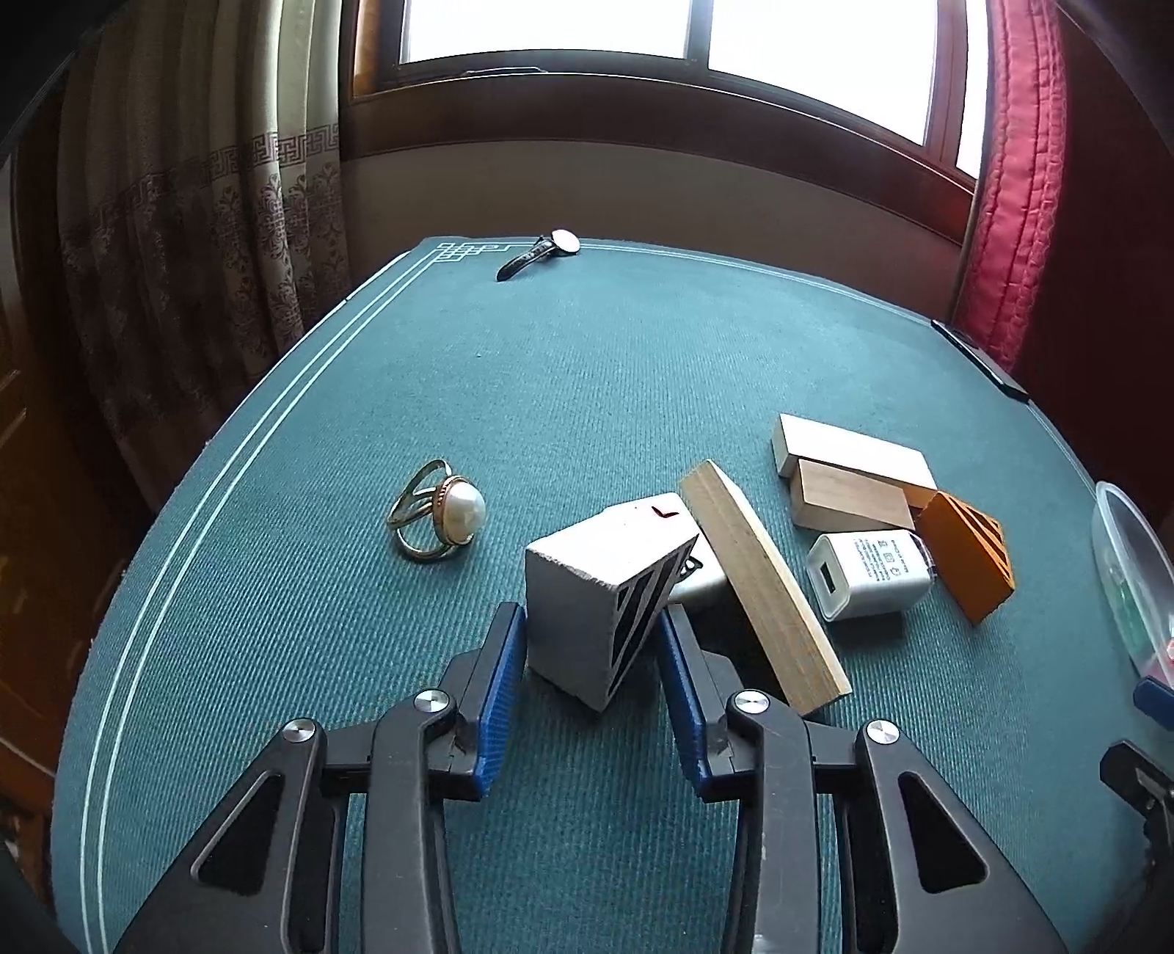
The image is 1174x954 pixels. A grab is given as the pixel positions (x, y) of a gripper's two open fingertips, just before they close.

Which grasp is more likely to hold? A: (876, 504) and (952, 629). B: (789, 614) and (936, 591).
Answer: B

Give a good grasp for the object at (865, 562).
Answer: [[841, 525], [882, 654]]

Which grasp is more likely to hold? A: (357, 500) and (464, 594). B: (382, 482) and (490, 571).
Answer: B

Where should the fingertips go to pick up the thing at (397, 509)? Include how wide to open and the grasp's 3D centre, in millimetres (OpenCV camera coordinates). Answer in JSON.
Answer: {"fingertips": [[363, 542], [510, 498]], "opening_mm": 57, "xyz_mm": [-55, 8, 158]}

